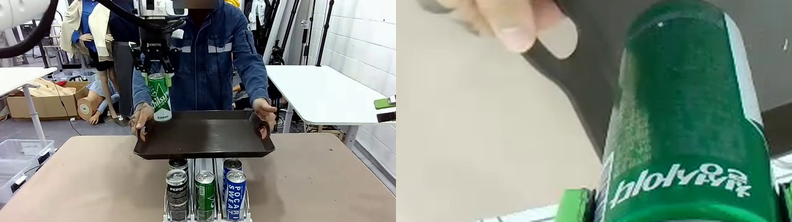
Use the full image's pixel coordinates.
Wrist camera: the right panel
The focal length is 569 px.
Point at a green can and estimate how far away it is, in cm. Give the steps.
Location: (694, 148)
Edge pixels: (603, 174), (772, 174)
Span in the image = 772 - 603 = 169 px
Real span ~ 4.2 cm
Depth = focal length * real span / span in the image = 569 * 4.2 / 169 = 14.1 cm
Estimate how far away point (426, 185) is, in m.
0.618
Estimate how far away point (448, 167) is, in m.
0.602
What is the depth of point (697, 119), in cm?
14.2
